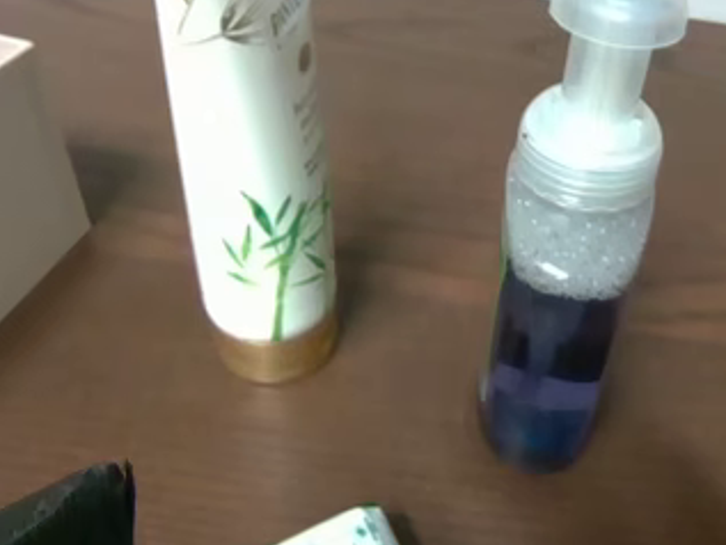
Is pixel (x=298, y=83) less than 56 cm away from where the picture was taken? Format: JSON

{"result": true}

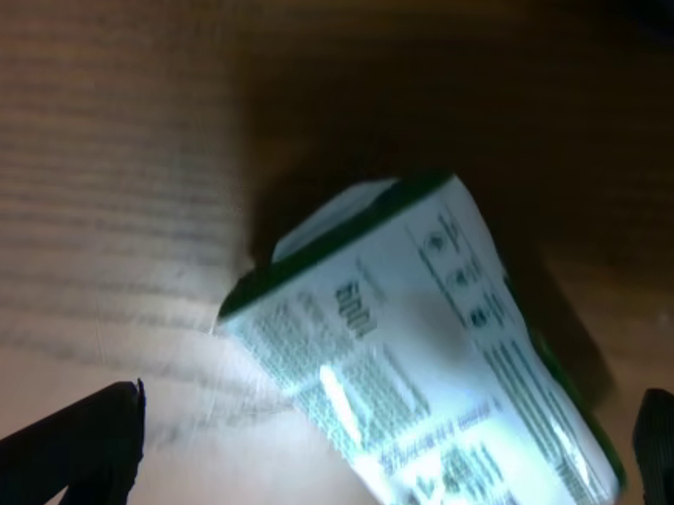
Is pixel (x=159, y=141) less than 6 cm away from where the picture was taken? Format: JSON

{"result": false}

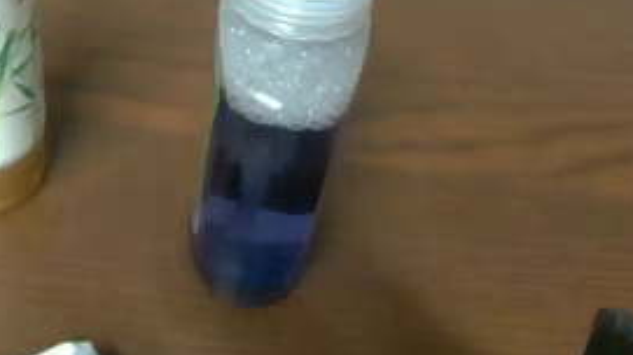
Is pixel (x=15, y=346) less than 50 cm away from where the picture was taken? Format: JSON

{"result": true}

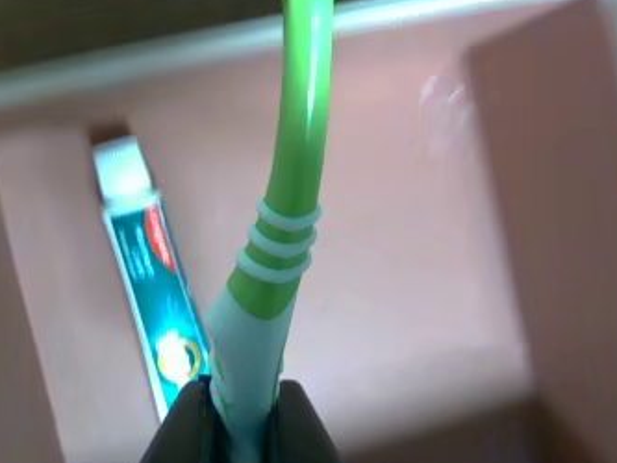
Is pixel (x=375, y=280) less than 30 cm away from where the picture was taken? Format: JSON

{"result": true}

